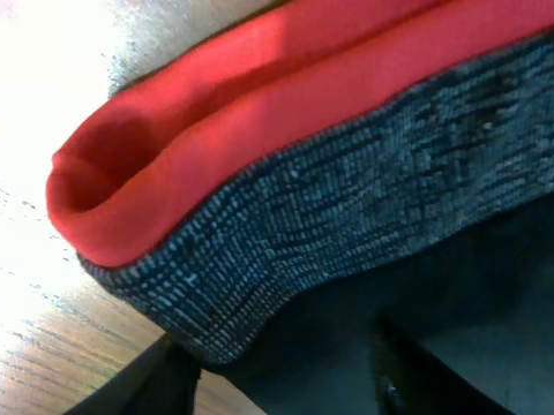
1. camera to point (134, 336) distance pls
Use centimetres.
9.6 cm.
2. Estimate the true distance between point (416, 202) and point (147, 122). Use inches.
1.9 in.
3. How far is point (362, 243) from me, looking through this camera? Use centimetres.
7.3 cm.
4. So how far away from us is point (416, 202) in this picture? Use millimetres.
67 mm.
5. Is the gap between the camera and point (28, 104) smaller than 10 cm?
Yes.
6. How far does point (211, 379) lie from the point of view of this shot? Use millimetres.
107 mm.
